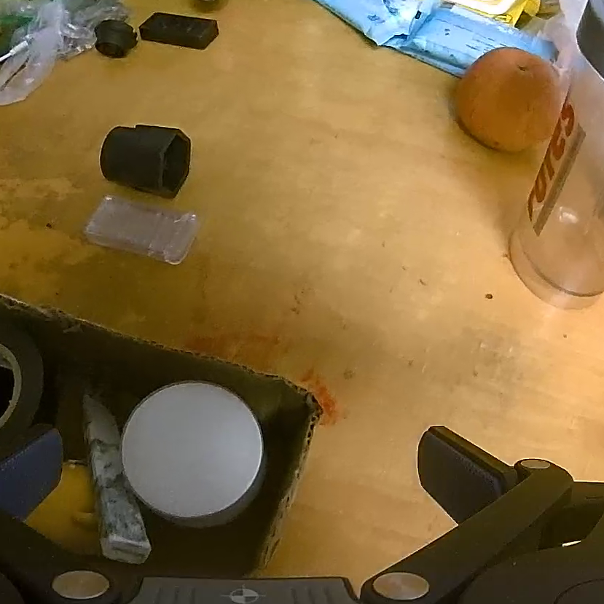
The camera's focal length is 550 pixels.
### Is a leftward sweep from the image centre the one that risks meeting the black cylindrical cap at [146, 159]?
yes

### Want the black cylindrical cap at [146, 159] farther from the image centre? Push it from which side, left or right?
right

